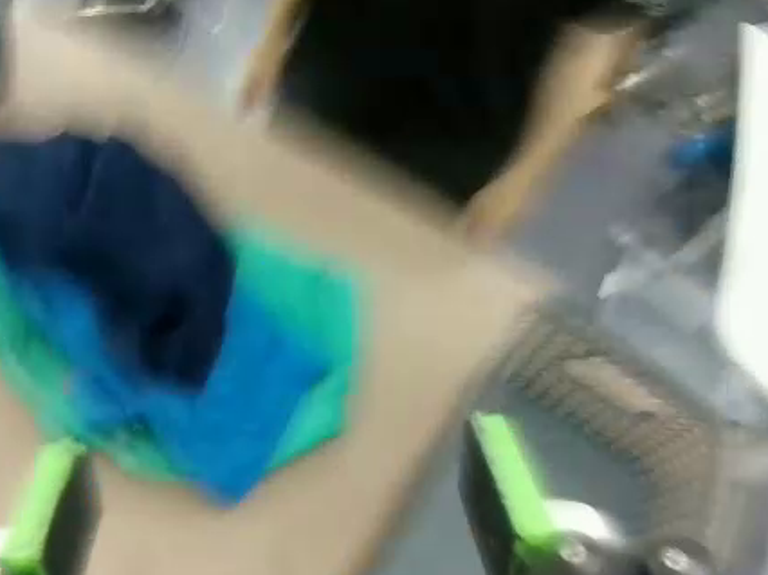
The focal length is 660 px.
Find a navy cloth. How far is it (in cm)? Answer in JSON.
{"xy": [83, 208], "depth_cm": 44.5}
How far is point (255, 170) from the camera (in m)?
0.650
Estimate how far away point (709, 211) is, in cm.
180.5
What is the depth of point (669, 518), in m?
0.481
